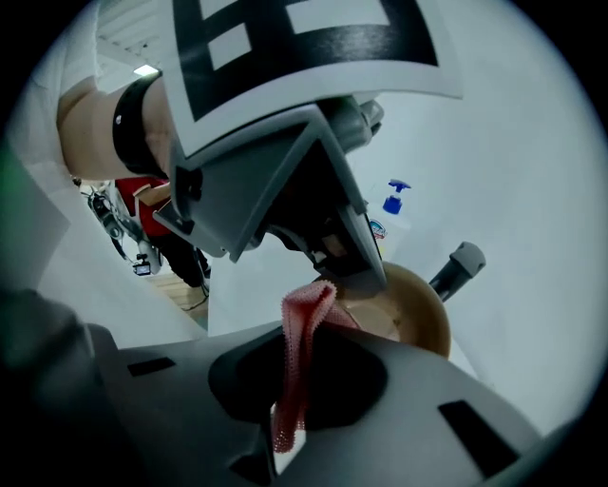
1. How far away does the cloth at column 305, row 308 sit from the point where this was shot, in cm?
7.3 cm
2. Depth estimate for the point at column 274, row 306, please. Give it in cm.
26.9 cm
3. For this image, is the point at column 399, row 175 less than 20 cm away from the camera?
no
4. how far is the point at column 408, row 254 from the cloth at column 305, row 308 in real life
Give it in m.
0.344 m
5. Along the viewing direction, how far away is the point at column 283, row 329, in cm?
6.5 cm
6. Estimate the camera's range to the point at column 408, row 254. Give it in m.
0.305 m
